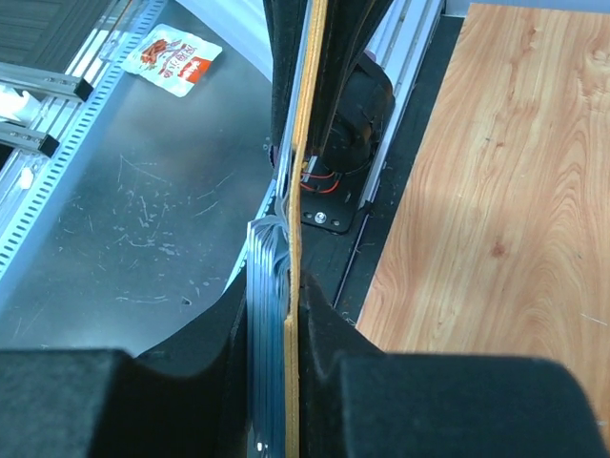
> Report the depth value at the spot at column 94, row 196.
Roughly 23.2 inches.
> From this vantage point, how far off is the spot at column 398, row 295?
Roughly 17.5 inches.
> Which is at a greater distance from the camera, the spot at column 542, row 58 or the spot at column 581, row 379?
The spot at column 542, row 58.
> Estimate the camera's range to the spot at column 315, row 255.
Roughly 18.9 inches.
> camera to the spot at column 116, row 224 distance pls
Roughly 22.1 inches.
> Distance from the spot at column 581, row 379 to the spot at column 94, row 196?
Roughly 24.7 inches.
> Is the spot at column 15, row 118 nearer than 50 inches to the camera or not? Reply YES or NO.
YES.
